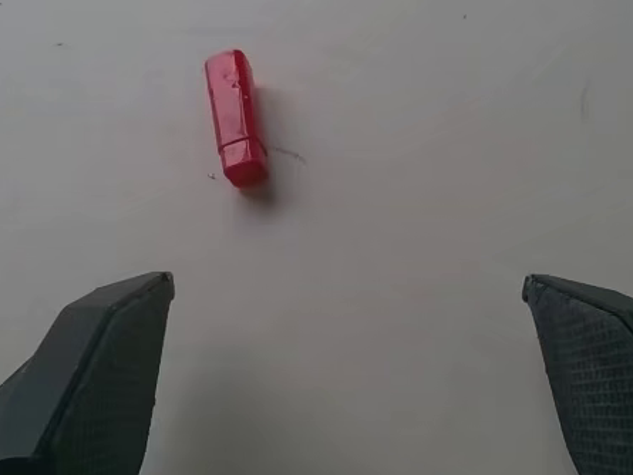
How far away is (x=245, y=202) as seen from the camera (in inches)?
5.17

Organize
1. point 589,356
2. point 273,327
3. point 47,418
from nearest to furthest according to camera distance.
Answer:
point 47,418
point 589,356
point 273,327

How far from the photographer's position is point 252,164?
12.4cm

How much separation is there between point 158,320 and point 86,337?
23mm

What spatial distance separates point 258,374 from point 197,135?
0.210 ft

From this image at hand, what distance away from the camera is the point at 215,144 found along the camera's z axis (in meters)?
0.14

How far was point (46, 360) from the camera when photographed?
6.5 centimetres

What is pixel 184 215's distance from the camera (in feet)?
0.43

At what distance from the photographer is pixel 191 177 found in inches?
5.32

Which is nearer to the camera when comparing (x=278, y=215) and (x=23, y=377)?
(x=23, y=377)

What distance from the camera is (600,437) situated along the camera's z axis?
78 mm

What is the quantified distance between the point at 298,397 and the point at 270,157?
0.06 m

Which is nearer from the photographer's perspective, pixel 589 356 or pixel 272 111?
pixel 589 356

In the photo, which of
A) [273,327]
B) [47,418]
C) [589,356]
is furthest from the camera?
[273,327]

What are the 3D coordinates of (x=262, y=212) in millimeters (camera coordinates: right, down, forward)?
(-13, -6, 130)

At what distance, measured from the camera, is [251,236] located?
127 millimetres

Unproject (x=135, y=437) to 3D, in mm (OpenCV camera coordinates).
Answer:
(-26, 29, 79)

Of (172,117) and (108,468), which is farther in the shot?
(172,117)

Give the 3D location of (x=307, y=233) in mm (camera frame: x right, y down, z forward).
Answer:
(-2, -1, 127)

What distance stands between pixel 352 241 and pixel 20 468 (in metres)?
0.08

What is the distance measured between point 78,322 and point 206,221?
6.0cm

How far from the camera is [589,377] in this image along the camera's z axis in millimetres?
82

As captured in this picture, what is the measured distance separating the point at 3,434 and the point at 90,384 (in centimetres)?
1.0
